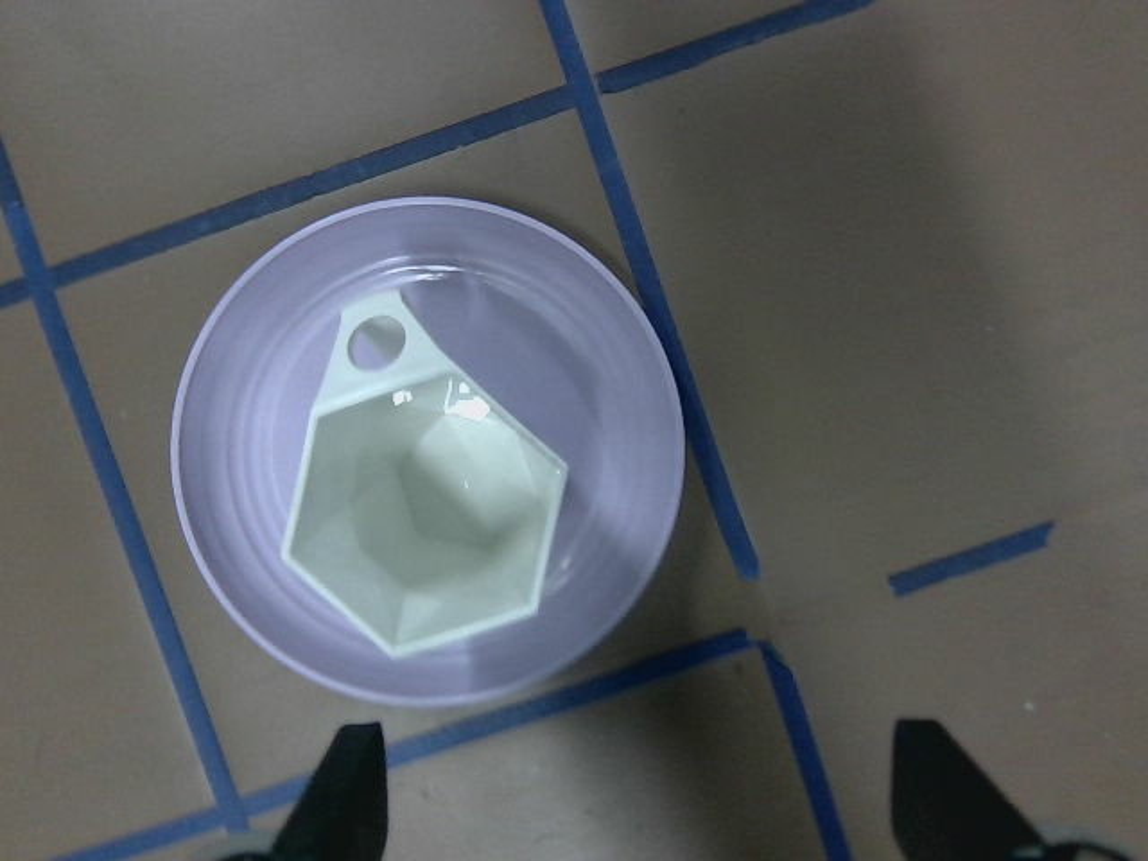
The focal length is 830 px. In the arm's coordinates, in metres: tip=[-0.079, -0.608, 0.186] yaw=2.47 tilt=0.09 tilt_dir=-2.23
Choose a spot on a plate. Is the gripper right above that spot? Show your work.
Plate: pixel (508, 295)
Where the gripper would land: (610, 568)
Error right in the picture ≈ -0.040 m
Error up in the picture ≈ 0.111 m
Picture right, in the arm's axes = (cos(yaw), sin(yaw)) = (cos(2.47), sin(2.47)) = (-0.783, 0.622)
Picture up, in the arm's axes = (-sin(yaw), cos(yaw)) = (-0.622, -0.783)
Move = error right * picture right + error up * picture up = -0.040 * (-0.783, 0.622) + 0.111 * (-0.622, -0.783) = (-0.038, -0.112) m
Goal = tip + move = (-0.079, -0.608) + (-0.038, -0.112) = (-0.117, -0.720) m
Distance to move = sqrt((-0.038)^2 + (-0.112)^2) = 0.118 m
Lined up (within 0.02 m)? 0.118 >= 0.02, so no
